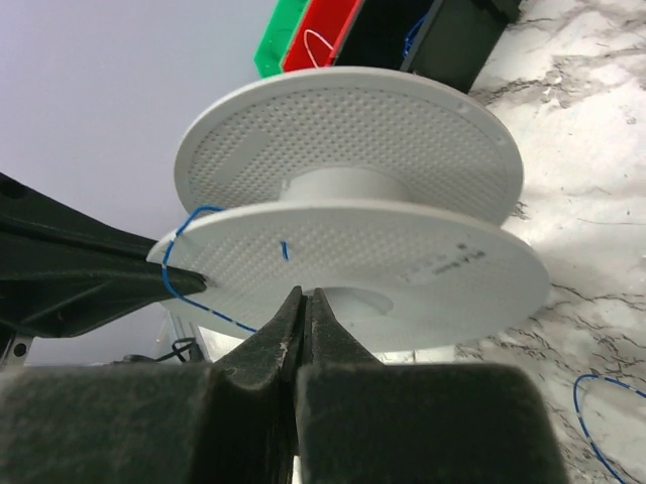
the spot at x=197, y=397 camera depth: 3.5 centimetres
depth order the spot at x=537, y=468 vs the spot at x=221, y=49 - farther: The spot at x=221, y=49
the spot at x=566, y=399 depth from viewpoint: 22.7 centimetres
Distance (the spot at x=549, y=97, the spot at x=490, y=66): 7.1 centimetres
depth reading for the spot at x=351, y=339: 9.4 centimetres
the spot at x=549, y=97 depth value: 28.4 centimetres
